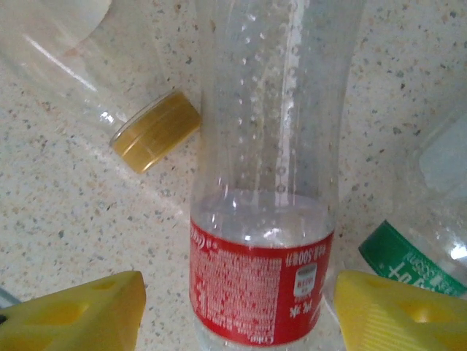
the red label seen at (263, 286) camera depth = 0.10 metres
lateral correction for the red label seen at (263, 286) = right: 0.01 metres
